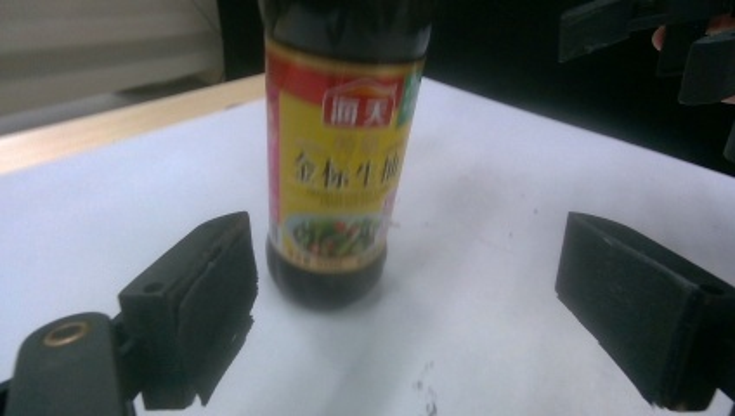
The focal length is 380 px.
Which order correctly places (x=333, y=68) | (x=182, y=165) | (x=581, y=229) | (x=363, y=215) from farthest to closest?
1. (x=182, y=165)
2. (x=363, y=215)
3. (x=333, y=68)
4. (x=581, y=229)

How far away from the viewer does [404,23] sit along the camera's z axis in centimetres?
12.1

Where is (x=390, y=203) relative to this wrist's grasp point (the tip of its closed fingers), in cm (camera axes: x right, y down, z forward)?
(0.1, -1.0, 6.3)

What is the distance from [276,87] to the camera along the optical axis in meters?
0.14

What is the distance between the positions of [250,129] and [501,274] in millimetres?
250

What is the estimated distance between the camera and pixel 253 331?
185 mm

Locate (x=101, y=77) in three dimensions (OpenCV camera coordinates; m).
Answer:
(-0.893, -0.441, 1.251)

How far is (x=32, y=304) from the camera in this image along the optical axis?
179 millimetres

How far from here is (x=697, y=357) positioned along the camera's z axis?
6.2cm

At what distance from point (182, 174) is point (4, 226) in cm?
10.2

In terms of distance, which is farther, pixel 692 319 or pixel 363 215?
pixel 363 215

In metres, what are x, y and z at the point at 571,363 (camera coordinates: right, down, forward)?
(0.108, 0.082, 0.198)

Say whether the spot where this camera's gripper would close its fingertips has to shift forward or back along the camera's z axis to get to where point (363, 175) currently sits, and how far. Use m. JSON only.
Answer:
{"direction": "forward", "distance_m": 0.037}

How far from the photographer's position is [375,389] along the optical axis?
0.17 metres

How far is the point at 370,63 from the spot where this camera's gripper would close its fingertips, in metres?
0.06

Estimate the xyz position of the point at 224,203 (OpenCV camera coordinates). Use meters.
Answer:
(-0.098, -0.003, 0.258)

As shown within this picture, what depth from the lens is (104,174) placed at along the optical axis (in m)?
0.27

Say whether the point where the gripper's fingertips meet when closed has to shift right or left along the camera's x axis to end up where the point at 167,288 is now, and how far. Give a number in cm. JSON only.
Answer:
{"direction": "left", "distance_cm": 4.1}

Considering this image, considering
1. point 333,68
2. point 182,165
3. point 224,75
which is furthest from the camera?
point 224,75

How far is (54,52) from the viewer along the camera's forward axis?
1121 mm

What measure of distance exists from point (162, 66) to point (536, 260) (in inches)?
60.51

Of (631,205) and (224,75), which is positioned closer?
(631,205)

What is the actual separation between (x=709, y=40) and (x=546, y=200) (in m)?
0.20

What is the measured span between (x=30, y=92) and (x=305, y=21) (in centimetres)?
144.6

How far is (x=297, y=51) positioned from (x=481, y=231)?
0.651 ft

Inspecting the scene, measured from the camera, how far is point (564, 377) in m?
0.19
